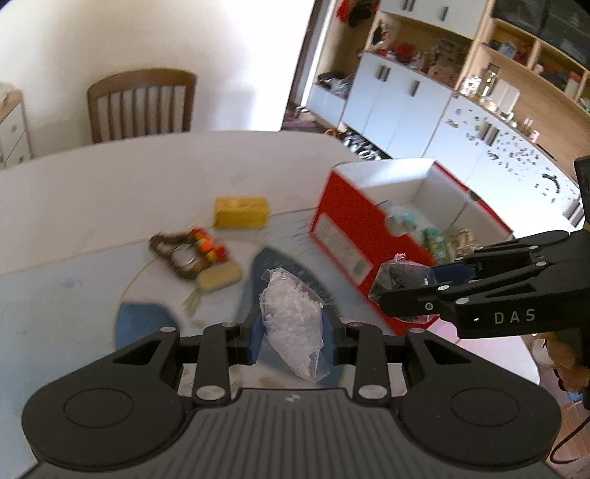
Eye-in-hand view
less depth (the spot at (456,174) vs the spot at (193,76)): the spot at (193,76)
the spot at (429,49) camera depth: 1.767 meters
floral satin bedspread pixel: not in this picture
